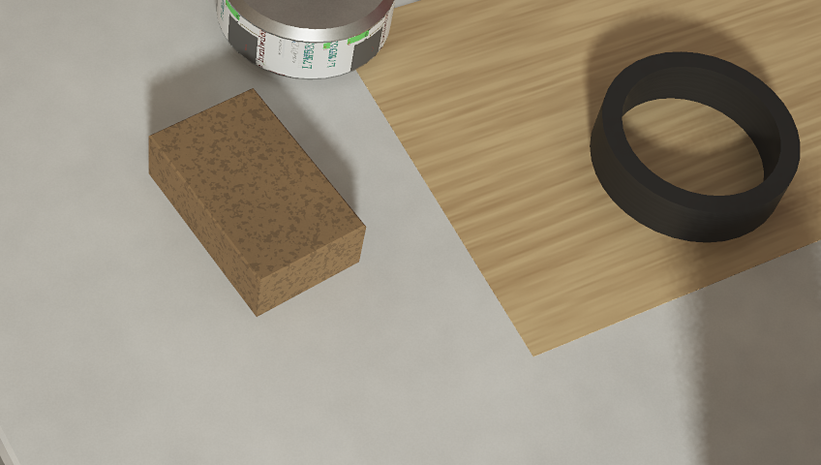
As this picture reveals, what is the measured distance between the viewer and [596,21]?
2.492ft

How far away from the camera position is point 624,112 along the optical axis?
72.6 centimetres

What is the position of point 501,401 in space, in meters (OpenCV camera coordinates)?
(0.038, 0.071, 0.629)

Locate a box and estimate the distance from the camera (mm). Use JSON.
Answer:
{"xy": [255, 201], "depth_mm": 633}

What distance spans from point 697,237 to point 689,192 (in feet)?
0.081

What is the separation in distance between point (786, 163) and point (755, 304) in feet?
0.227

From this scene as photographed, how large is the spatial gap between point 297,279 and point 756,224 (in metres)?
0.218

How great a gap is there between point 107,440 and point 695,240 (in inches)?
11.02

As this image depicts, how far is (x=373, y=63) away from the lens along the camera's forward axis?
723 millimetres

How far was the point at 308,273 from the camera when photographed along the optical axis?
0.634 meters

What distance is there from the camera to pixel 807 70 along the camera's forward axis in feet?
2.497

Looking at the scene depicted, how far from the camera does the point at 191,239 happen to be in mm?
653

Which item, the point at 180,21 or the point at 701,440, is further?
the point at 180,21

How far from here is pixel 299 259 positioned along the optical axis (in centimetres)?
62.0

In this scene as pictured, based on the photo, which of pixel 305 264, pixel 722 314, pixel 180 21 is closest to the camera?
pixel 305 264

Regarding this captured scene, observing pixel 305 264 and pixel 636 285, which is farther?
pixel 636 285

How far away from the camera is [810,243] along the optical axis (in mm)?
699

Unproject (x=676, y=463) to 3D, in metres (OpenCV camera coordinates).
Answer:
(0.111, 0.096, 0.624)
